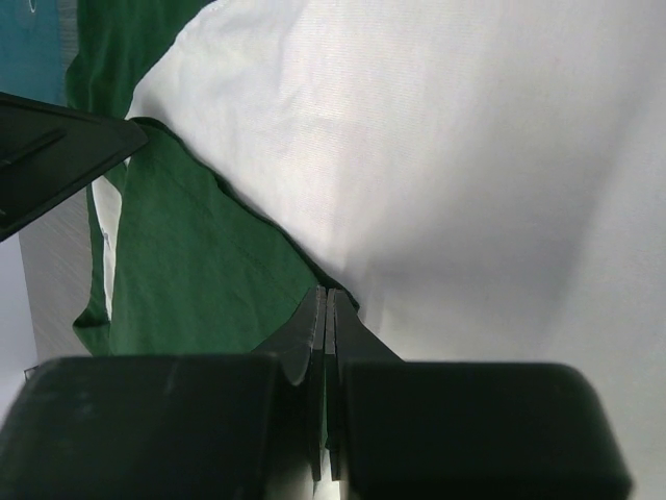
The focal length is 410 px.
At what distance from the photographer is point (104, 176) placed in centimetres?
26.8

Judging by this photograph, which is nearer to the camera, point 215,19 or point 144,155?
point 215,19

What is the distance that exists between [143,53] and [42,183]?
89 millimetres

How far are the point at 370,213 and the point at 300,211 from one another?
0.04 metres

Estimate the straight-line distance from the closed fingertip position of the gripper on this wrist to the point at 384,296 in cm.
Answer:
2.1

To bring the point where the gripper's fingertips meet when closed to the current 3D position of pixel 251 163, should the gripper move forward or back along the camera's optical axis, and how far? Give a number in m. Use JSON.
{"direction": "forward", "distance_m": 0.031}

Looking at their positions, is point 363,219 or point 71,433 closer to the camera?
point 71,433

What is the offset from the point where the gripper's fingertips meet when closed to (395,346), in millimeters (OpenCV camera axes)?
(26, 18, 3)

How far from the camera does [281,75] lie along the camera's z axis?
0.16m

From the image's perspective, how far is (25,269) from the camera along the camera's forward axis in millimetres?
478

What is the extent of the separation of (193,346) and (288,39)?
0.18 meters

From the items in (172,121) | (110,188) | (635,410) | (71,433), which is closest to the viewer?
(71,433)

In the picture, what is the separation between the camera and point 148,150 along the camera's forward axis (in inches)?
8.94

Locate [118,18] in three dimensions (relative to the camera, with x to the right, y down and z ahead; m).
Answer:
(-0.120, -0.128, 0.223)

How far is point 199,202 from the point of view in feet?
0.69

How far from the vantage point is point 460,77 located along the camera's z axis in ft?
0.38

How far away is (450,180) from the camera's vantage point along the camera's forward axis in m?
0.12

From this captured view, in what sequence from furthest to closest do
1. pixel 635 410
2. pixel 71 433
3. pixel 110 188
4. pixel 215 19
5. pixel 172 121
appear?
pixel 110 188 > pixel 172 121 > pixel 215 19 > pixel 635 410 > pixel 71 433

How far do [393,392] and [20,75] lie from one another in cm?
43.2

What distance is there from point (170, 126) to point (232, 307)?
10.1 cm

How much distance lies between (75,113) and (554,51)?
0.19 meters

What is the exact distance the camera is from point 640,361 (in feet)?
0.34

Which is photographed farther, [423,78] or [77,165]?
[77,165]

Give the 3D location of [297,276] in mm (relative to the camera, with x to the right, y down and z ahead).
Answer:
(-16, 12, 174)

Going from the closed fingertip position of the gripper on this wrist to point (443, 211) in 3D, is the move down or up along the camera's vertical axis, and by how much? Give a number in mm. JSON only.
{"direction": "up", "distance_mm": 30}

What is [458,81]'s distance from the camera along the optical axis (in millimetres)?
117

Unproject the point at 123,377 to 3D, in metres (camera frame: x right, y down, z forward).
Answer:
(-0.017, 0.011, 0.033)
